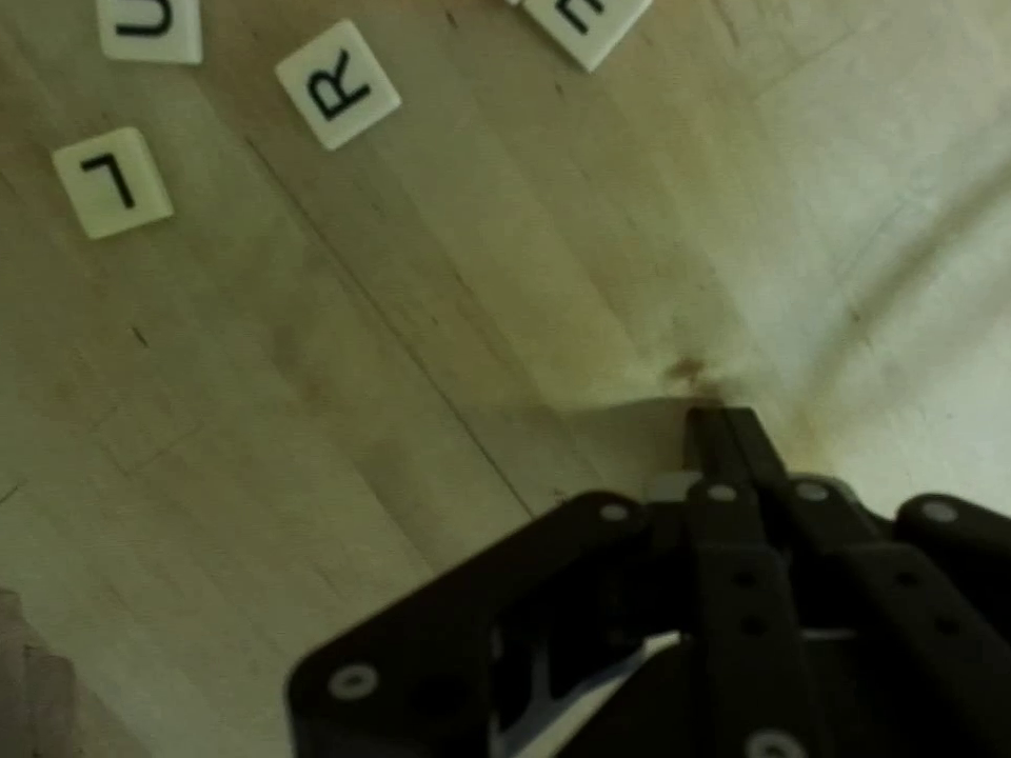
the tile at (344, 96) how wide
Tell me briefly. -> Somewhere near 0.7 in.
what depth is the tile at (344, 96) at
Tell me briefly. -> About 6.1 in from the camera.
